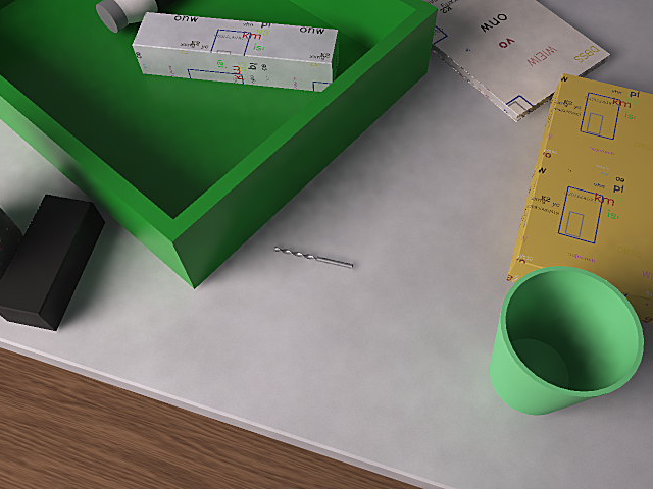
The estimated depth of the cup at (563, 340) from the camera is 0.440 m.
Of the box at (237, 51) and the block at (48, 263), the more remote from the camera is the box.
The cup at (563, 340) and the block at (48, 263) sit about 0.378 m from each other.
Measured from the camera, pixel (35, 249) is 0.469 m away.
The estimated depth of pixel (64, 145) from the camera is 0.463 m.
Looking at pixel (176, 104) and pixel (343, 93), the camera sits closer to pixel (343, 93).
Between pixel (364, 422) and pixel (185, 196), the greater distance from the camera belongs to pixel (185, 196).
